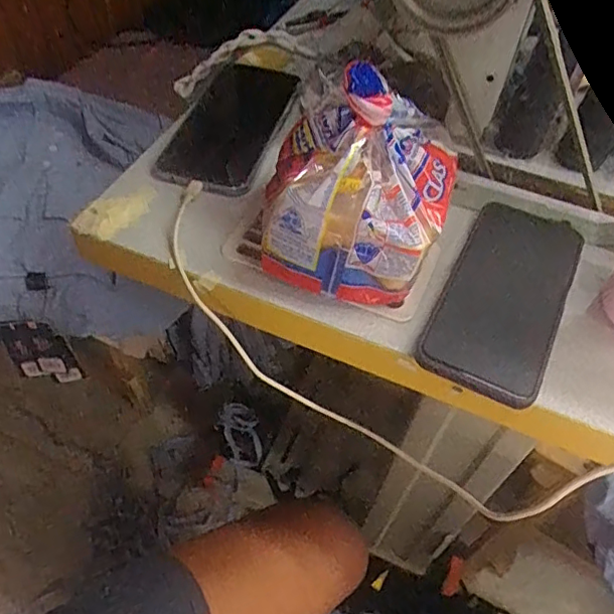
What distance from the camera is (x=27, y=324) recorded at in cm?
72.2

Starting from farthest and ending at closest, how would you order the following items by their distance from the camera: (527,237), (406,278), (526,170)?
1. (526,170)
2. (527,237)
3. (406,278)

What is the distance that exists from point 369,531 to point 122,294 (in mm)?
511

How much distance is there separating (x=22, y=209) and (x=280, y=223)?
437 mm

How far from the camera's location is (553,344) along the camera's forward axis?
0.370m

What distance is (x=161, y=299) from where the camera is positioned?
0.746 metres

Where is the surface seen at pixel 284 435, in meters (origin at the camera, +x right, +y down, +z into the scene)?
(-0.042, 0.236, 1.042)

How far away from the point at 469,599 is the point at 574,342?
0.724 m

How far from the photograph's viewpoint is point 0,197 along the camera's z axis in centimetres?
69.2

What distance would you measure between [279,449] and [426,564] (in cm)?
31.4

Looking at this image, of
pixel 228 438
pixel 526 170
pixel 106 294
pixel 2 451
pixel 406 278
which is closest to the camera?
pixel 406 278

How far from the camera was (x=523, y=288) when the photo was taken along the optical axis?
0.396 meters

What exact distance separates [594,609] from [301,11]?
39.23 inches

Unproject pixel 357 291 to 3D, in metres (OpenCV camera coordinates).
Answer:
(0.034, -0.010, 0.380)

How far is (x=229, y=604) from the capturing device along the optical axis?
1.524 ft

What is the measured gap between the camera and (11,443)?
108.7 centimetres

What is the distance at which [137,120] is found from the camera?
0.741 metres

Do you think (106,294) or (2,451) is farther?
(2,451)

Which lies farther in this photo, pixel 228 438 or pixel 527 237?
pixel 228 438

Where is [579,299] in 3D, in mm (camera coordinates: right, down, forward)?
(190, -5, 395)

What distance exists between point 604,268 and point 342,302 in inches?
7.84

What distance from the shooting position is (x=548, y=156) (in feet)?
1.622

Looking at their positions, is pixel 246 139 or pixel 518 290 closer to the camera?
pixel 518 290
